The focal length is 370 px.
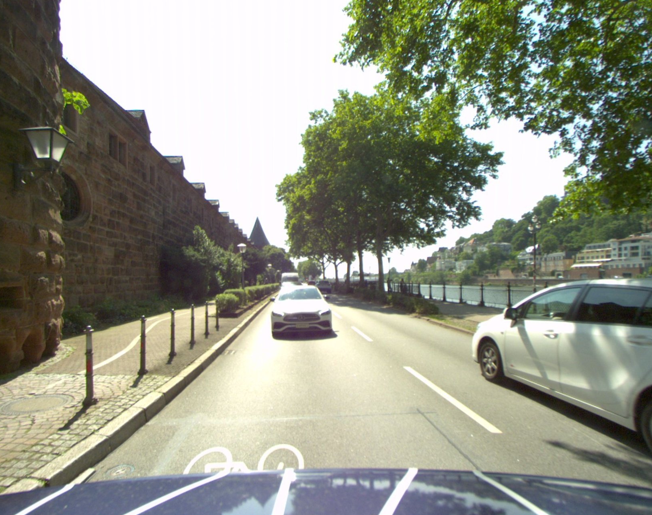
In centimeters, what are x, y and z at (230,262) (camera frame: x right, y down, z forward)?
(-905, 55, 3316)

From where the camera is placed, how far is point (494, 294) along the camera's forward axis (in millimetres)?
19249

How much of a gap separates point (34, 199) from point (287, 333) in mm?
6964

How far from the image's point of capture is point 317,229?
5800 cm

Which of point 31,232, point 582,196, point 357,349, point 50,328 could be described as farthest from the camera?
point 582,196

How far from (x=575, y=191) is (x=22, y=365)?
1436 cm

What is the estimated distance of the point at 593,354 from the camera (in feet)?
12.8

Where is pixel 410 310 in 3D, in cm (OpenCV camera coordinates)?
(408, 271, 1874)

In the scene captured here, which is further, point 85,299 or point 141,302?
point 141,302

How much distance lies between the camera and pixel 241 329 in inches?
476

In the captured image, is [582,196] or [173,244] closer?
[582,196]

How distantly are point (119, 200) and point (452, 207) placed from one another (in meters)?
26.0

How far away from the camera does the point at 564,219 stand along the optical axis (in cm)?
1190

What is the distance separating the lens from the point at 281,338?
35.5 feet

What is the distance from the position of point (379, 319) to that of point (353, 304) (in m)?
9.34

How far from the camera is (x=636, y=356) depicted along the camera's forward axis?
11.4 feet

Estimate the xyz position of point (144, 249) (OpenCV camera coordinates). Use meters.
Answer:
(-9.48, -0.41, 18.17)

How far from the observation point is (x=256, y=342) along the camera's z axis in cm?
1025

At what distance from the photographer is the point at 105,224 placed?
14346 millimetres

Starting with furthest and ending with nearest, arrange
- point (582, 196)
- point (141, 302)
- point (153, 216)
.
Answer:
point (153, 216) > point (141, 302) > point (582, 196)

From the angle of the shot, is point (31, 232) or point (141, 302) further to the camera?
point (141, 302)

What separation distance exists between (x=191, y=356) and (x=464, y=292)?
61.5 ft

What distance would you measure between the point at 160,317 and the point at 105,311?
2.87 meters
